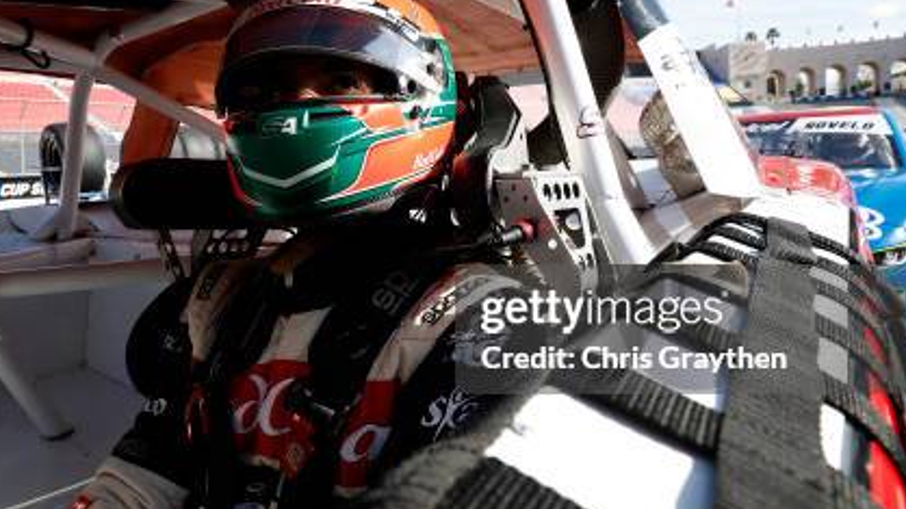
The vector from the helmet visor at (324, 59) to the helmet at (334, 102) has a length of 95 millimetres.
